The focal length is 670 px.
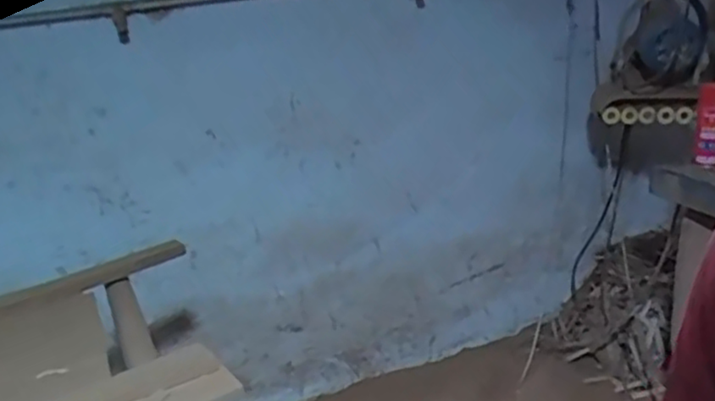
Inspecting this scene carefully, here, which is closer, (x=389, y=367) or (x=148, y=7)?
(x=148, y=7)

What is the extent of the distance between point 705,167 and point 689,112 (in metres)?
0.36

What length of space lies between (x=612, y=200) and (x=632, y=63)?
2.656ft

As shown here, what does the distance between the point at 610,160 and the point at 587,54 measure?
411 mm

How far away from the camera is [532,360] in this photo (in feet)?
7.91

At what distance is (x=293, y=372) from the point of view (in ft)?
7.57

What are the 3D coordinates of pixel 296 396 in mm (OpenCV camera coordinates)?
(-215, 686, 2333)

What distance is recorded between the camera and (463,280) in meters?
2.51

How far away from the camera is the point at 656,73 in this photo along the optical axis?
200.4 centimetres

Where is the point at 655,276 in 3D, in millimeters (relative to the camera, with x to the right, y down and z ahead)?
(1103, 281, 2468)

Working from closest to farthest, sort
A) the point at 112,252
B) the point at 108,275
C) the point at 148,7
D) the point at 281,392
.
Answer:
the point at 108,275, the point at 148,7, the point at 112,252, the point at 281,392

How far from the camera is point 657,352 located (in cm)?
231.6

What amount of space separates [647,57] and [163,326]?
167.6 cm

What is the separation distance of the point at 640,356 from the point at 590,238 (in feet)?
1.84

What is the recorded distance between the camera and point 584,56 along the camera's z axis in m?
2.48

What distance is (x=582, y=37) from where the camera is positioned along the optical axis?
2.44 m

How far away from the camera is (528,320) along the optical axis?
8.727 ft

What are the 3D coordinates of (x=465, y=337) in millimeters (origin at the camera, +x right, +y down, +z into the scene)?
(412, 522, 2543)

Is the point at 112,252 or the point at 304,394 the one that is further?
the point at 304,394

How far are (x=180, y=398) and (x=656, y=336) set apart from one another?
1985 millimetres

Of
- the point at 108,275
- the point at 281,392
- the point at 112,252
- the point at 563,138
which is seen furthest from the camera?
the point at 563,138

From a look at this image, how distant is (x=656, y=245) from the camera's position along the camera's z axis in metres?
2.67

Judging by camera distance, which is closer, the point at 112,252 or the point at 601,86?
the point at 112,252
